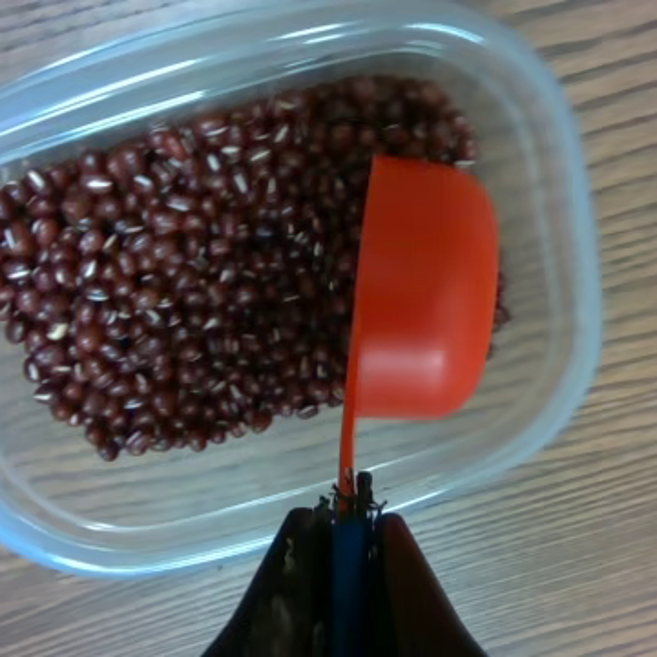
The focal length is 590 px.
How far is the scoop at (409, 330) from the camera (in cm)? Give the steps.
True size ≈ 3.0 cm
Edge pixels: (352, 324), (488, 340)
Apparent size = √((488 − 352)² + (340 − 324)²) = 137 px
Distance from the camera = focal length × true size / apparent size = 590 × 3.0 / 137 = 12.9 cm
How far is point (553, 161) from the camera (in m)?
0.197
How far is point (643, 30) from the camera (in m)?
0.186
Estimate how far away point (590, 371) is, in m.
0.231
